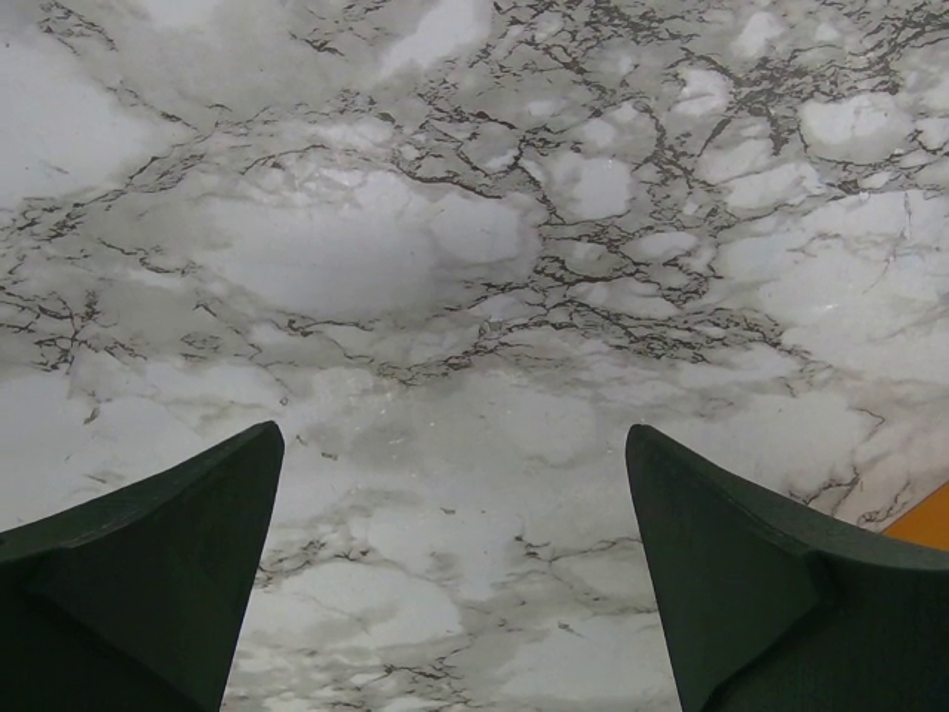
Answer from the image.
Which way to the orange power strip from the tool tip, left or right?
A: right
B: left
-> A: right
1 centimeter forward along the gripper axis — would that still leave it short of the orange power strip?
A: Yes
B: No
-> A: Yes
